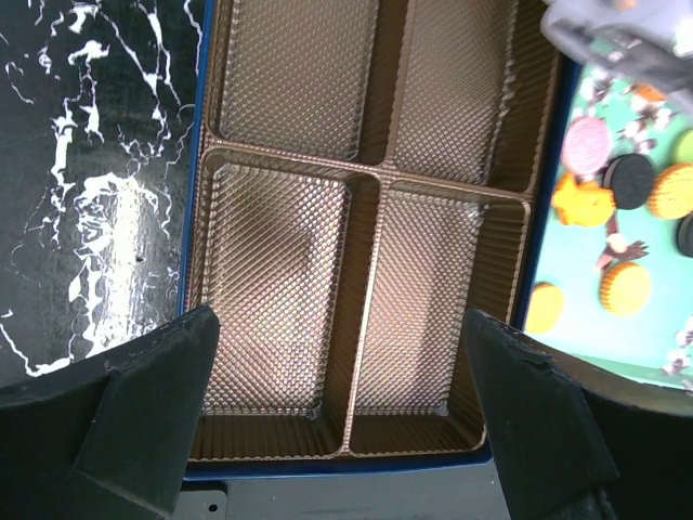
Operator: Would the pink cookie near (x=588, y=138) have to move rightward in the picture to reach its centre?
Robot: No
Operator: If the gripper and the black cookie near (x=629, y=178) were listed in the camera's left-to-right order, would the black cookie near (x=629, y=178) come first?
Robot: No
